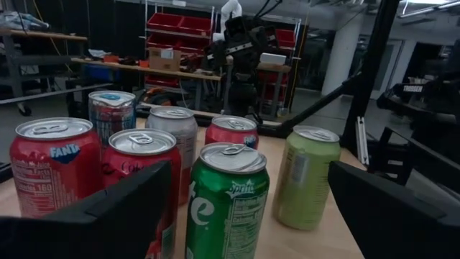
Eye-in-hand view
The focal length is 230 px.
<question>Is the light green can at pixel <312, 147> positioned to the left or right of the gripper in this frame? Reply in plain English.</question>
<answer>The answer is right.</answer>
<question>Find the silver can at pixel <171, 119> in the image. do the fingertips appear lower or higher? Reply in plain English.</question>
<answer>In the image, the fingertips appear lower than the silver can at pixel <171, 119>.</answer>
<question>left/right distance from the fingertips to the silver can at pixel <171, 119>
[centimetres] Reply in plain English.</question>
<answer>Best guess: 8 cm left.</answer>
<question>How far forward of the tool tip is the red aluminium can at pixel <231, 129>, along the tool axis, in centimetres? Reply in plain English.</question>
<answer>The red aluminium can at pixel <231, 129>: 15 cm.</answer>
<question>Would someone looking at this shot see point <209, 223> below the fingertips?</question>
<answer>Yes.</answer>
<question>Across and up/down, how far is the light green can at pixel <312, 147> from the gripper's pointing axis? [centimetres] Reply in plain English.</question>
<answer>Move 8 cm right and 6 cm down.</answer>
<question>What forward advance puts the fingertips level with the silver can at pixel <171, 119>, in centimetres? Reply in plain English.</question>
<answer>17 cm or so.</answer>
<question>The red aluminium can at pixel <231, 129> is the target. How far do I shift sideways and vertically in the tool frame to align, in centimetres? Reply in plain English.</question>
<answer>You'd move 1 cm left and 3 cm down.</answer>
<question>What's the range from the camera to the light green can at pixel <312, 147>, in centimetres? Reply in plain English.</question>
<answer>It's about 27 cm away.</answer>
